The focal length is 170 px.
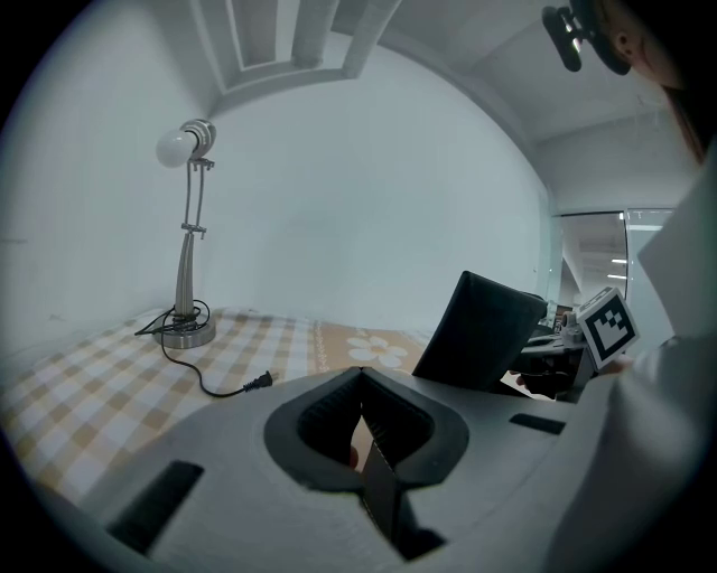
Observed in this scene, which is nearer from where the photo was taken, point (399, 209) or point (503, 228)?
point (399, 209)

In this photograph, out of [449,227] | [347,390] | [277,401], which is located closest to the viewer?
[277,401]

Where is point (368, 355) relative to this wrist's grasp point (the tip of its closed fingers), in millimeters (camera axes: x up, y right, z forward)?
(-131, 15, 307)

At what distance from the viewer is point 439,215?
0.684 m

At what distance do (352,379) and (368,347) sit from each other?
39.3 cm

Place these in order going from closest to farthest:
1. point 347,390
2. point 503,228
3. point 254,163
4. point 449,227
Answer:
point 347,390
point 254,163
point 449,227
point 503,228

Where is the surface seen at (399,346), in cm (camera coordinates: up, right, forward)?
(-19.4, 12.6, 50.1)

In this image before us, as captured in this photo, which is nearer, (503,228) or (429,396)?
(429,396)

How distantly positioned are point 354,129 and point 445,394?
0.813 m

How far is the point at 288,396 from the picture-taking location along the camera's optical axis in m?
0.066

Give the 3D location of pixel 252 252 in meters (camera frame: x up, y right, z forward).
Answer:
(0.102, -0.339, 0.483)

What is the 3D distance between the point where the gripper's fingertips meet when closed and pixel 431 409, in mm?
57

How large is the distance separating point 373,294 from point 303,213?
379mm

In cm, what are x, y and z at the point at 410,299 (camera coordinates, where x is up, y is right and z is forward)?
(-6.2, 21.3, 67.7)

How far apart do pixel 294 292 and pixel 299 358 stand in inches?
9.96

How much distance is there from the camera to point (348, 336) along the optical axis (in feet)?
1.710

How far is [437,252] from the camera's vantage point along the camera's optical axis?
698mm

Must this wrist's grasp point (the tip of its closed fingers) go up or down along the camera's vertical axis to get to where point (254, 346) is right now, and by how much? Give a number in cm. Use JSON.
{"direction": "down", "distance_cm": 9.1}

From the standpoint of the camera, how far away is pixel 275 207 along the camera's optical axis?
487 millimetres

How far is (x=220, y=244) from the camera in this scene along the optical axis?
0.446 metres

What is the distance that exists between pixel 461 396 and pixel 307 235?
557 millimetres

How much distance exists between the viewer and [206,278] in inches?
17.38

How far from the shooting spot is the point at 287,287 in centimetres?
52.8

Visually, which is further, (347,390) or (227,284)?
(227,284)

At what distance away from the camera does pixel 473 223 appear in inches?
29.92

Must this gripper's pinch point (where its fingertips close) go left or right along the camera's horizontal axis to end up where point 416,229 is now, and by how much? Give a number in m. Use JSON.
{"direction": "right", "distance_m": 0.225}

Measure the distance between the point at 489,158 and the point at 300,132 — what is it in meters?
1.142
